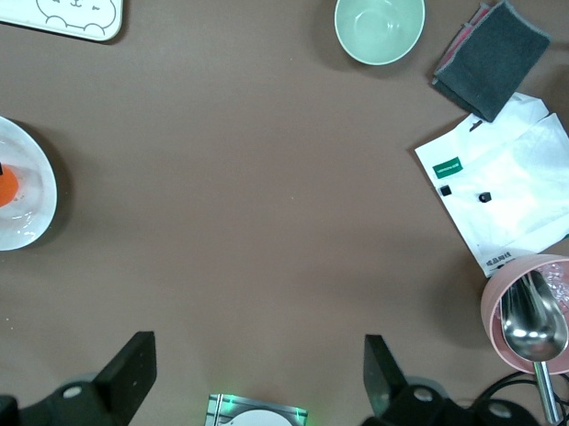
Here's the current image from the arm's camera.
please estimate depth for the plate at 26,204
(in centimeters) 59.2 centimeters
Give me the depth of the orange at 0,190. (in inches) 21.5 inches
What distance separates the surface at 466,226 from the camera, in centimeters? 59.0 centimeters
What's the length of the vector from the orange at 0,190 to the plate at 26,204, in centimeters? 5.1 centimeters
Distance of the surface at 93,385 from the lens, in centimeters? 11.4 centimeters
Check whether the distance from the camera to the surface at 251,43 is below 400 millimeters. no
